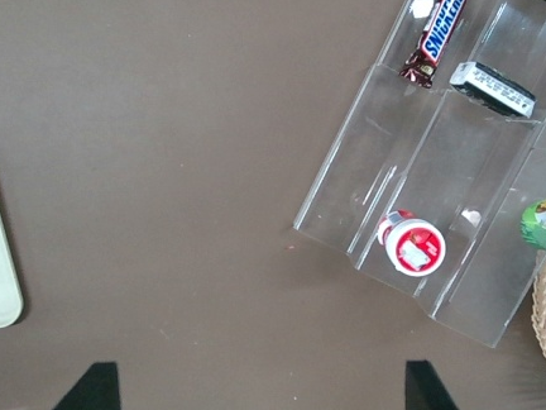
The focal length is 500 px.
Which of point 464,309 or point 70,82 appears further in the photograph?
point 70,82

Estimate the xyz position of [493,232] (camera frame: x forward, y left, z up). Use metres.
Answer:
(0.496, -0.222, -0.027)

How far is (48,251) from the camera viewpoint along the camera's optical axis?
2.069ft

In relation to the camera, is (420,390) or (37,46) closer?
(420,390)

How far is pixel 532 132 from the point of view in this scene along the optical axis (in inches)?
18.99

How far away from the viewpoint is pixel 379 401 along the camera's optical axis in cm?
66.1

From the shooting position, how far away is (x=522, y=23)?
0.558 metres

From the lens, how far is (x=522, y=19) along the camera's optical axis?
0.558 m

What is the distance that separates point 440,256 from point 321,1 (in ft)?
1.091

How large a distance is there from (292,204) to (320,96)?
13.4cm

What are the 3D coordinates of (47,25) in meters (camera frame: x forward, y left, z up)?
(0.585, 0.257, 0.205)

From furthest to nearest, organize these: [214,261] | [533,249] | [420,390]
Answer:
[214,261] → [533,249] → [420,390]

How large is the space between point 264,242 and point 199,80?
0.210m

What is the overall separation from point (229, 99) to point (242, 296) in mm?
245

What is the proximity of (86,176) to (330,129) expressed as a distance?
0.299m

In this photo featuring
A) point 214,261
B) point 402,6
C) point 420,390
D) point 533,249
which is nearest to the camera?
point 420,390

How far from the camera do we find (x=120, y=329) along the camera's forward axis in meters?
0.647

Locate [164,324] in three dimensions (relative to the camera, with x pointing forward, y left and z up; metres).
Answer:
(0.645, 0.136, -0.151)

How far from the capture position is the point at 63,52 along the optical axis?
0.589m

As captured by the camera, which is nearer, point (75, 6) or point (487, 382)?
point (75, 6)

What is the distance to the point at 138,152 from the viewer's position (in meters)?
0.608

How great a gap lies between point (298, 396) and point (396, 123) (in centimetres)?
37.1

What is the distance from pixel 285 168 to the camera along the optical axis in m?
0.610
